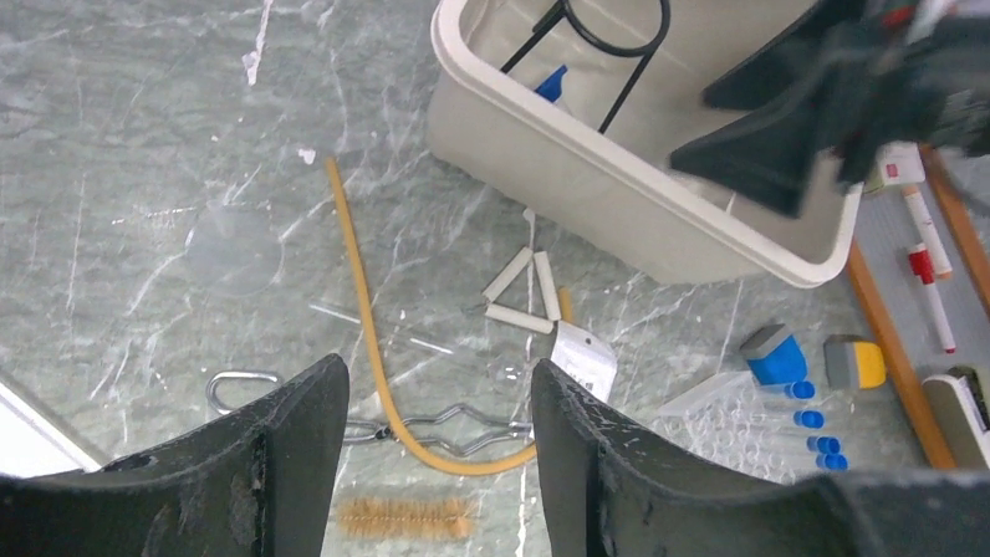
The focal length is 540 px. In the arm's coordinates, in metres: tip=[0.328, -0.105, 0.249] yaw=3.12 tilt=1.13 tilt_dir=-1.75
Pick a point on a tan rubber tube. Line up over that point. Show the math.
Tan rubber tube: pixel (368, 330)
Where the gripper would land: (345, 398)
Error right in the picture: about 0.012 m
Error up in the picture: about 0.047 m
Picture right, in the arm's axes = (cos(yaw), sin(yaw)) = (cos(3.12), sin(3.12)) = (-1.000, 0.022)
Picture up, in the arm's axes = (-sin(yaw), cos(yaw)) = (-0.022, -1.000)
Move = error right * picture right + error up * picture up = 0.012 * (-1.000, 0.022) + 0.047 * (-0.022, -1.000) = (-0.013, -0.047) m
Goal = tip + move = (0.328, -0.105) + (-0.013, -0.047) = (0.315, -0.152) m
Distance to move = sqrt((-0.013)^2 + (-0.047)^2) = 0.049 m
Lined up to begin with (within 0.02 m)? 0.049 >= 0.02, so no
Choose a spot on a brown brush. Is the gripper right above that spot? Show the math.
Brown brush: pixel (408, 516)
Where the gripper would land: (345, 398)
Error right in the picture: about 0.044 m
Error up in the picture: about -0.077 m
Picture right, in the arm's axes = (cos(yaw), sin(yaw)) = (cos(3.12), sin(3.12)) = (-1.000, 0.022)
Picture up, in the arm's axes = (-sin(yaw), cos(yaw)) = (-0.022, -1.000)
Move = error right * picture right + error up * picture up = 0.044 * (-1.000, 0.022) + (-0.077) * (-0.022, -1.000) = (-0.042, 0.078) m
Goal = tip + move = (0.328, -0.105) + (-0.042, 0.078) = (0.286, -0.027) m
Distance to move = sqrt((-0.042)^2 + 0.078^2) = 0.089 m
Lined up (within 0.02 m)? 0.089 >= 0.02, so no
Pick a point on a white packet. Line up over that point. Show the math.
White packet: pixel (583, 358)
Where the gripper would land: (345, 398)
Error right in the picture: about 0.176 m
Error up in the picture: about 0.033 m
Picture right, in the arm's axes = (cos(yaw), sin(yaw)) = (cos(3.12), sin(3.12)) = (-1.000, 0.022)
Picture up, in the arm's axes = (-sin(yaw), cos(yaw)) = (-0.022, -1.000)
Move = error right * picture right + error up * picture up = 0.176 * (-1.000, 0.022) + 0.033 * (-0.022, -1.000) = (-0.177, -0.029) m
Goal = tip + move = (0.328, -0.105) + (-0.177, -0.029) = (0.151, -0.134) m
Distance to move = sqrt((-0.177)^2 + (-0.029)^2) = 0.179 m
Lined up to begin with (within 0.02 m)? 0.179 >= 0.02, so no
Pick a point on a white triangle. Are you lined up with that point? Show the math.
White triangle: pixel (520, 296)
Where the gripper would land: (345, 398)
Error right in the picture: about 0.131 m
Error up in the picture: about 0.082 m
Picture right, in the arm's axes = (cos(yaw), sin(yaw)) = (cos(3.12), sin(3.12)) = (-1.000, 0.022)
Picture up, in the arm's axes = (-sin(yaw), cos(yaw)) = (-0.022, -1.000)
Move = error right * picture right + error up * picture up = 0.131 * (-1.000, 0.022) + 0.082 * (-0.022, -1.000) = (-0.133, -0.079) m
Goal = tip + move = (0.328, -0.105) + (-0.133, -0.079) = (0.195, -0.184) m
Distance to move = sqrt((-0.133)^2 + (-0.079)^2) = 0.155 m
Lined up (within 0.02 m)? 0.155 >= 0.02, so no
